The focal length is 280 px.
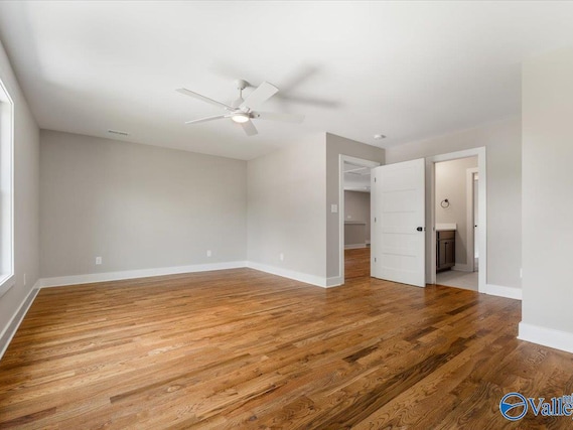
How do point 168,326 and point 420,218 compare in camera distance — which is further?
point 420,218

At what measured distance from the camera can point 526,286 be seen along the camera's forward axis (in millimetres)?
2406

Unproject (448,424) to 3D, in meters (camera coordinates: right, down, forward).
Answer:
(0.81, 1.05, 1.40)

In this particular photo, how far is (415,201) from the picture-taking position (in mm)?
4465

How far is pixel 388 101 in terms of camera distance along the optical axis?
10.5 feet

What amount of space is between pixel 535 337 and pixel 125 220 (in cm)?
560

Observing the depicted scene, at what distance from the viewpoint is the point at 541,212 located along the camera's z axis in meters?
2.32

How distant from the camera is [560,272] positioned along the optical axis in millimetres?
2234

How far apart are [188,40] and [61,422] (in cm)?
253

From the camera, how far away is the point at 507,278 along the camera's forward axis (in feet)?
12.6

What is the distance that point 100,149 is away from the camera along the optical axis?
4.67 meters

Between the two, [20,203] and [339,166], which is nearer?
[20,203]

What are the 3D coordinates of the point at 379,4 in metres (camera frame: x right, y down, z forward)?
(0.59, -1.34, 1.79)

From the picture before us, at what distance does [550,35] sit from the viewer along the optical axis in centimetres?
211

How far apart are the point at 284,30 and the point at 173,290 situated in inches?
141

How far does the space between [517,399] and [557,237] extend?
4.45ft

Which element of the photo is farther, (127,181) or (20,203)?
(127,181)

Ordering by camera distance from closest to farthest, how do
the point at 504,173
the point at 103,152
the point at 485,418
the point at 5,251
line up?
the point at 485,418, the point at 5,251, the point at 504,173, the point at 103,152

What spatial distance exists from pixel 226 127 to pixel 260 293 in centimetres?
246

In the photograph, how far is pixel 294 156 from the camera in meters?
5.00

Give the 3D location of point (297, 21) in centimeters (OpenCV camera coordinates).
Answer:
(8, -134, 193)

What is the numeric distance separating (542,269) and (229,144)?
4.48 metres

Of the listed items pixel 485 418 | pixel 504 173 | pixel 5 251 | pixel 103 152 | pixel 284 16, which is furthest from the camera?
pixel 103 152
